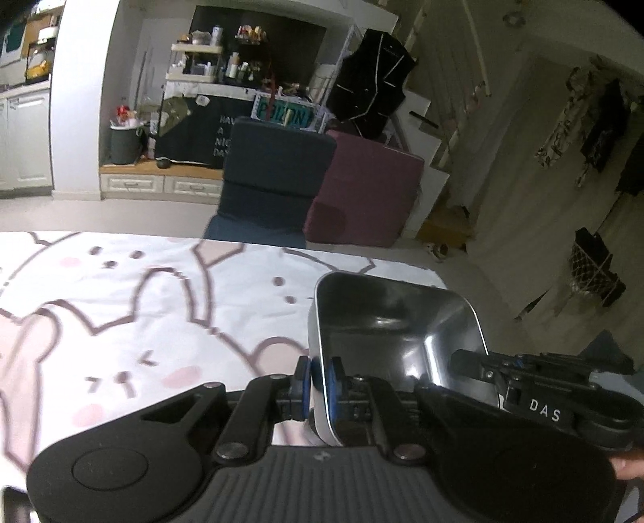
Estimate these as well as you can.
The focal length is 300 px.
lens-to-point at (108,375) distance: 0.30 metres
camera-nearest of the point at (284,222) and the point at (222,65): the point at (284,222)
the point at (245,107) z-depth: 1.60 metres
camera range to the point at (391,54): 1.39 metres
